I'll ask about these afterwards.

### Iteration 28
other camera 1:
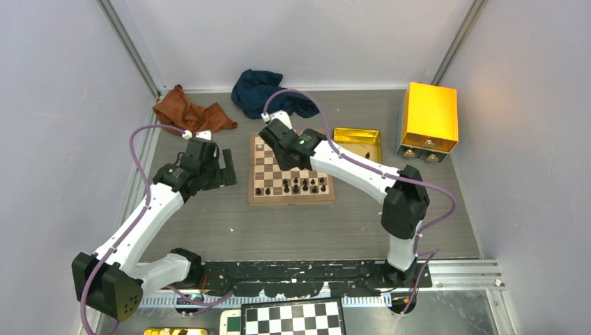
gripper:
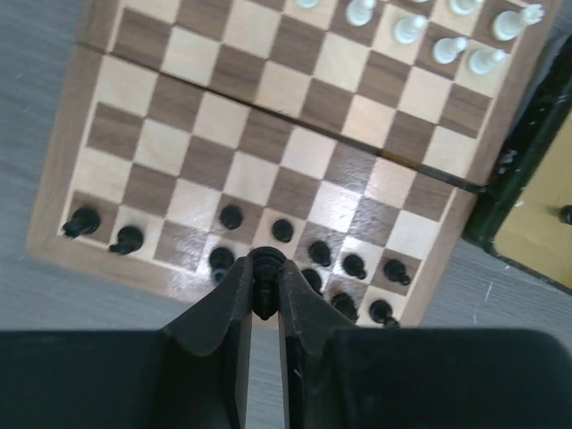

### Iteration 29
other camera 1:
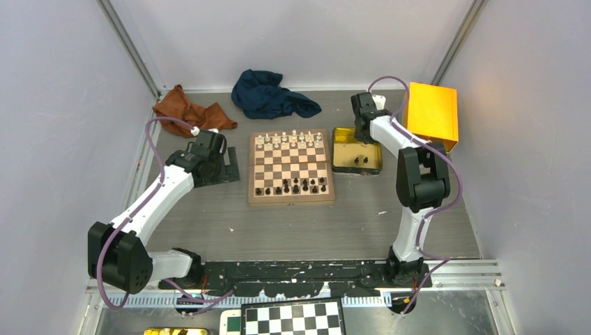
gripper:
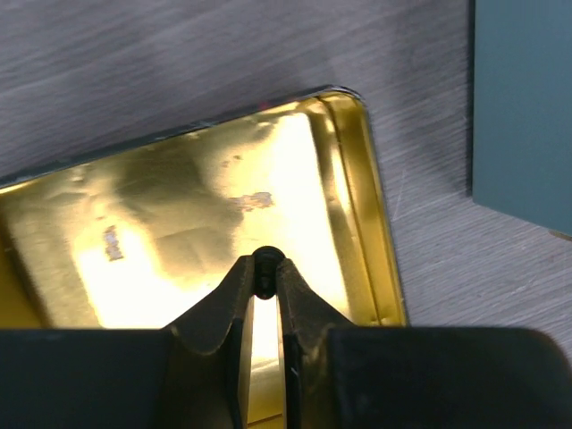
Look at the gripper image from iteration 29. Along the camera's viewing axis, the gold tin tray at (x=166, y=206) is 18.8 cm out.
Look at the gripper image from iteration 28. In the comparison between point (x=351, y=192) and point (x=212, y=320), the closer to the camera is point (x=212, y=320).
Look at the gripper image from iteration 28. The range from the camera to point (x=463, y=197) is 28.0 cm.
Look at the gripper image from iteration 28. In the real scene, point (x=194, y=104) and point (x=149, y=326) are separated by 17.4 cm, point to point.
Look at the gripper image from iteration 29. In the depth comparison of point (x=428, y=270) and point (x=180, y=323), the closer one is point (x=180, y=323).
